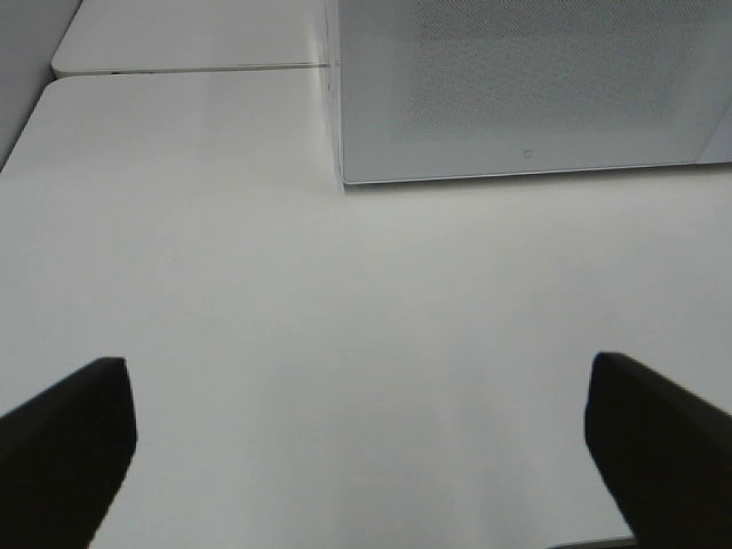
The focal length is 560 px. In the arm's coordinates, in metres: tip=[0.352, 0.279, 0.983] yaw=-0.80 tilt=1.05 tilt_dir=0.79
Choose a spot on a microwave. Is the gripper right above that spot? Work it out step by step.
Microwave: pixel (448, 88)
Where the gripper would land: below the picture
Offset right in the picture ≈ 0.063 m
Offset up in the picture ≈ 0.314 m
Picture right, in the arm's axes = (cos(yaw), sin(yaw)) = (cos(-0.80), sin(-0.80)) = (0.697, -0.717)
Picture up, in the arm's axes = (-sin(yaw), cos(yaw)) = (0.717, 0.697)
Move = offset right × picture right + offset up × picture up = 0.063 × (0.697, -0.717) + 0.314 × (0.717, 0.697) = (0.269, 0.174) m
Goal = tip + move = (0.352, 0.279) + (0.269, 0.174) = (0.621, 0.453) m
Length of the move = √(0.269² + 0.174²) = 0.320 m
Lined up (within 0.02 m)? 0.320 ≥ 0.02, so no
